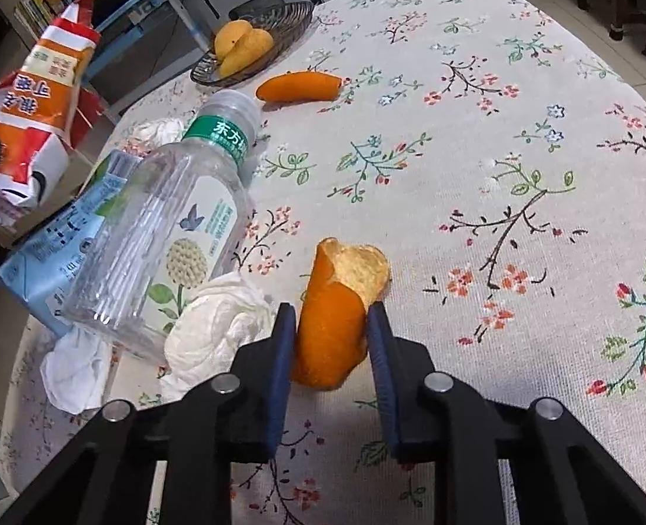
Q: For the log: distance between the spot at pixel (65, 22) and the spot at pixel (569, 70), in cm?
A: 28 cm
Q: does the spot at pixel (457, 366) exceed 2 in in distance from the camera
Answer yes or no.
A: yes
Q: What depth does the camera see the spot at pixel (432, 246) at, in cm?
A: 14 cm
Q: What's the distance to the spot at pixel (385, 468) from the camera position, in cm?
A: 10 cm
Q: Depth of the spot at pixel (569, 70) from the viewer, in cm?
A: 14 cm
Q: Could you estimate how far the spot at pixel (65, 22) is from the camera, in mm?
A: 129 mm
